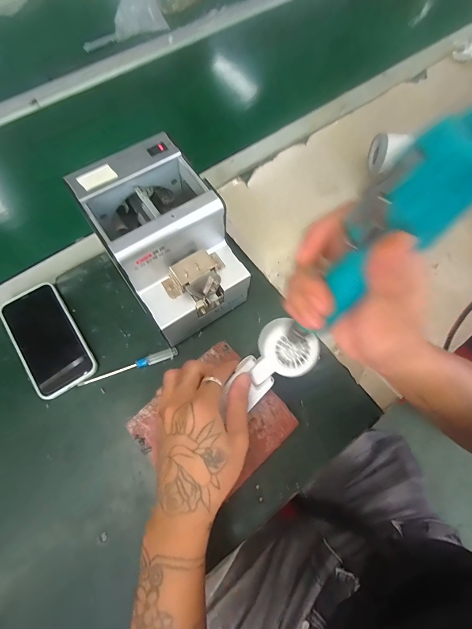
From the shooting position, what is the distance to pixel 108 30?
672 millimetres

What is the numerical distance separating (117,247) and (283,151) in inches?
14.44

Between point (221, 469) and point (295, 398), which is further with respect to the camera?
point (295, 398)

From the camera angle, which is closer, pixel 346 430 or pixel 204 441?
pixel 204 441

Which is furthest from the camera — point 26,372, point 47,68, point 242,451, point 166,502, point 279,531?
point 47,68

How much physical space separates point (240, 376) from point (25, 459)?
0.881ft

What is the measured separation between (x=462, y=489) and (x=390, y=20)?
1802mm

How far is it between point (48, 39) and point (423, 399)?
920 mm

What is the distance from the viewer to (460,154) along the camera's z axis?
0.130 metres

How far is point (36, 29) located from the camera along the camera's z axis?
2.183 ft

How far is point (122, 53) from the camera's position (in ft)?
2.157

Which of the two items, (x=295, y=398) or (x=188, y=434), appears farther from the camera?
(x=295, y=398)

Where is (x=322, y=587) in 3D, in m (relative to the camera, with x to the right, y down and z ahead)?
(0.112, 0.353, 0.416)

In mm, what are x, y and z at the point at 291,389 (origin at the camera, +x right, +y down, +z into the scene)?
(68, 93, 399)

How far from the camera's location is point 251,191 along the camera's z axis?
20.50 inches

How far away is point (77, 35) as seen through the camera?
2.174 feet

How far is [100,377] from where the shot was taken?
0.404 meters

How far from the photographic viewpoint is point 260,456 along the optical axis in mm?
343

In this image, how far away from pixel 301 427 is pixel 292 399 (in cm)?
3.4

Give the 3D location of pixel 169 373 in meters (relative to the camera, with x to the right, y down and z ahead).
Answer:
(-0.068, 0.061, 0.332)

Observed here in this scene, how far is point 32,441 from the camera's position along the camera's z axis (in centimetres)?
37.7

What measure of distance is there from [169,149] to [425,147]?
0.289 meters

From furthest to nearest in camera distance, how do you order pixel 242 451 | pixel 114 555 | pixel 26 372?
pixel 26 372
pixel 114 555
pixel 242 451
